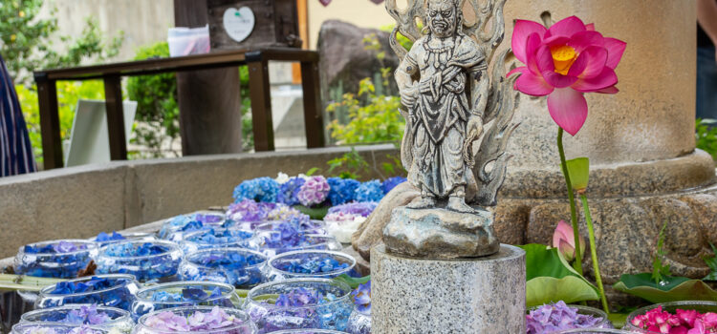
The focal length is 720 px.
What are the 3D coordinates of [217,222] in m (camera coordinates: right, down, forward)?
(-0.61, 0.24, 3.11)

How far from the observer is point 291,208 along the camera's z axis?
11.5 feet

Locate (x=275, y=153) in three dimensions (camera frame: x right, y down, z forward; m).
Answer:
(-0.49, -0.08, 4.29)

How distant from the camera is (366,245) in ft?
7.93

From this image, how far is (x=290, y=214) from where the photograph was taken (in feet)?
10.6

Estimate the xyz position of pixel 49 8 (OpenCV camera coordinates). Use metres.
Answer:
(-4.81, -2.48, 11.18)

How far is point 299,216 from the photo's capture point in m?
3.18

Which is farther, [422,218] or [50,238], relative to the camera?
[50,238]

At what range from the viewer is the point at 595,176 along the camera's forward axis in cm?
212

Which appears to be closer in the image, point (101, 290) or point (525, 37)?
point (525, 37)

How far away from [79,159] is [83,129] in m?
0.27

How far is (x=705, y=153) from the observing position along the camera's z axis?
242 centimetres

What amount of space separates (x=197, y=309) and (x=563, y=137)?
1247 mm

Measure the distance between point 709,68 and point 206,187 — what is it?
5.13 m

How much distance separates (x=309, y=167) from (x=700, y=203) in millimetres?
2639

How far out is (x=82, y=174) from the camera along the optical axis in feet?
12.7

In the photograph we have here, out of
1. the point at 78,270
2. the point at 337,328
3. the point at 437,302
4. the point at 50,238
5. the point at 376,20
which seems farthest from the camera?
the point at 376,20

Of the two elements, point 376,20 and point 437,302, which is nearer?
point 437,302

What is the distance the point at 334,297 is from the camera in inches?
64.6

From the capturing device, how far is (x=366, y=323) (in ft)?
5.06

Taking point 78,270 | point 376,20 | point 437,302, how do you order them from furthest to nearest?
1. point 376,20
2. point 78,270
3. point 437,302

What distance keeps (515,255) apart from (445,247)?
0.14m

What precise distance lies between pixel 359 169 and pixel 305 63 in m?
0.82
